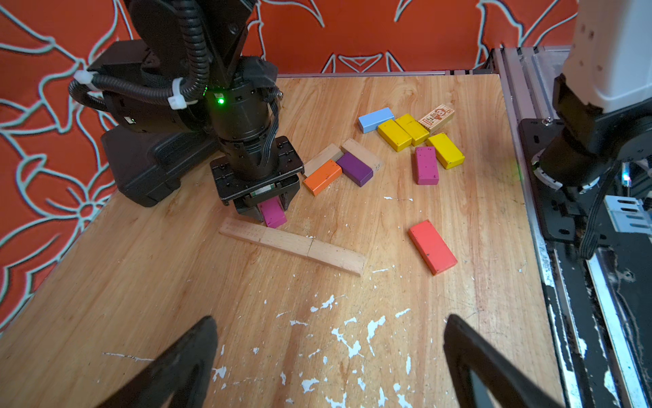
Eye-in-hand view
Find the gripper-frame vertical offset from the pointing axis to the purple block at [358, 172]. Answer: down: 4.5cm
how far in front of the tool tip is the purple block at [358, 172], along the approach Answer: around 28.2cm
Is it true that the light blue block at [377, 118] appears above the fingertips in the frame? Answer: yep
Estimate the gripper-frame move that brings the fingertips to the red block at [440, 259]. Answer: right: 13.5cm, then down: 10.3cm, then forward: 15.5cm
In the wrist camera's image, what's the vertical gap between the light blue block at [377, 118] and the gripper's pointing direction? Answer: up: 1.8cm
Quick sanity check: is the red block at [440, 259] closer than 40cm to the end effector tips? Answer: yep
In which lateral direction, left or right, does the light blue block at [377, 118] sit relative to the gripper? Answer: right
